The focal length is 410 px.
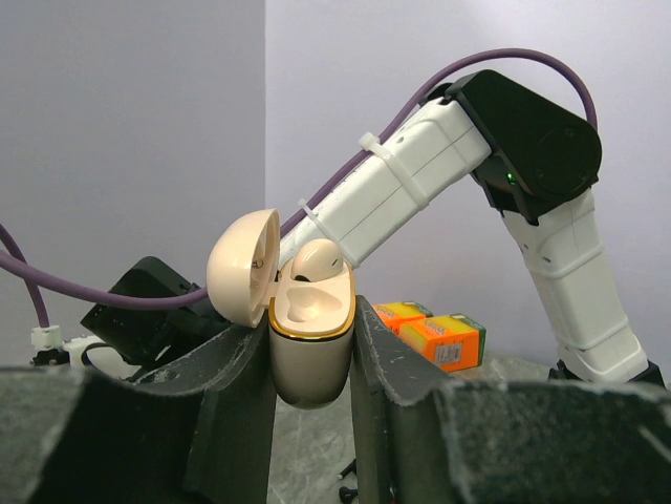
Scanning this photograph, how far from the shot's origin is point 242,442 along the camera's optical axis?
3.29 inches

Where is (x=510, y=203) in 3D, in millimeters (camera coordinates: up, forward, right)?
(43, 346, 149)

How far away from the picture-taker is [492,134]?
285mm

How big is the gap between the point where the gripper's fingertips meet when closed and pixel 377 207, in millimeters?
171

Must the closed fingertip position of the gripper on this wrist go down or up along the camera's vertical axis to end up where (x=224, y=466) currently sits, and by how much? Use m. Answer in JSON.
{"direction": "down", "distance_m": 0.019}

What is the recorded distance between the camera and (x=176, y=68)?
767mm

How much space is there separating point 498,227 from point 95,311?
2.118ft

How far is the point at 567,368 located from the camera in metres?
0.417

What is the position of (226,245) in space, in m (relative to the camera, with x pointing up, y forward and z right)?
(0.002, 0.102, -0.027)

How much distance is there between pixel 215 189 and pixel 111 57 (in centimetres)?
31.3

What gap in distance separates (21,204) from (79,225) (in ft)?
0.295

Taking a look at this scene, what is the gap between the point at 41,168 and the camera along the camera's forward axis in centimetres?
61.9

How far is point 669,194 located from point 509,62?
0.314 metres

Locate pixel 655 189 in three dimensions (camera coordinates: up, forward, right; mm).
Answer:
(96, 601, 476)

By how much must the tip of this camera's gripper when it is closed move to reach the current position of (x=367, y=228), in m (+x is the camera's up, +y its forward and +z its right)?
(0.037, 0.160, 0.031)

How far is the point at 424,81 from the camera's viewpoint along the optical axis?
0.753 meters

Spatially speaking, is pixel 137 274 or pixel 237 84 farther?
pixel 237 84

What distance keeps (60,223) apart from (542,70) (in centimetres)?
80.9

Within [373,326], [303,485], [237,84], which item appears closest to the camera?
[373,326]

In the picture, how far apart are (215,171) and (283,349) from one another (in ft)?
2.791

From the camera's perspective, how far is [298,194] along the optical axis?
0.965 m

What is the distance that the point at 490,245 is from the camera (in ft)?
2.450

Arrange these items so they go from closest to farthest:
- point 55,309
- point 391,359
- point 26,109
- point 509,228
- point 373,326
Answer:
1. point 391,359
2. point 373,326
3. point 509,228
4. point 26,109
5. point 55,309

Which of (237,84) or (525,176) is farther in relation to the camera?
(237,84)

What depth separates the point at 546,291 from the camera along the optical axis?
0.369 meters

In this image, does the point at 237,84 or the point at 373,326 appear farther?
the point at 237,84

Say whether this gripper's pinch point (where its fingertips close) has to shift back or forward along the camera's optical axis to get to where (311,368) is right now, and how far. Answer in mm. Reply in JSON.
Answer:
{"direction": "back", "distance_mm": 48}
